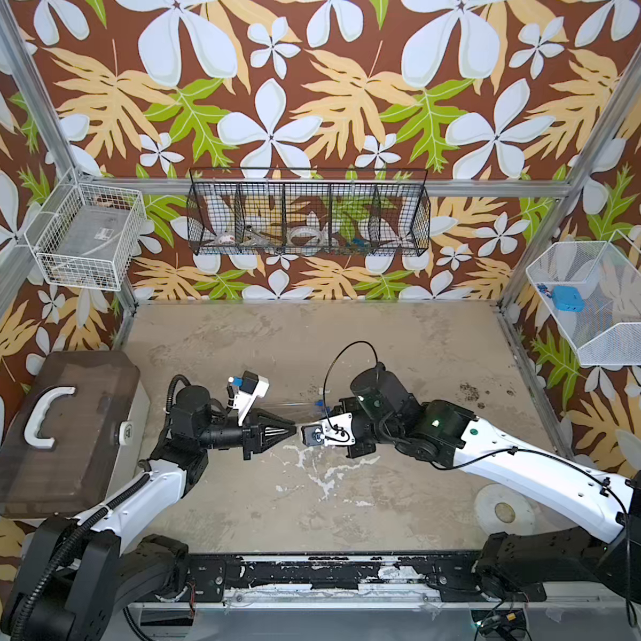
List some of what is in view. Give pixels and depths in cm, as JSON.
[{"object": "white wire basket", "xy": [86, 236], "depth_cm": 87.2}, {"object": "black base rail", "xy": [225, 577], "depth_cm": 76.0}, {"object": "blue object in basket", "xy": [565, 298], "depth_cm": 87.1}, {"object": "white mesh basket", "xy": [616, 307], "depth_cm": 82.3}, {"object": "black wire basket", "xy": [239, 212], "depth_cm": 98.8}, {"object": "brown plastic case", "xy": [73, 410], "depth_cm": 77.8}]
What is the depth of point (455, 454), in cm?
51.0
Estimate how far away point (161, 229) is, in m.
1.063
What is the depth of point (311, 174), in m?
0.940
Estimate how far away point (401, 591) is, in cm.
74.8
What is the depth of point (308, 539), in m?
0.811
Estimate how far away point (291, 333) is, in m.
1.158
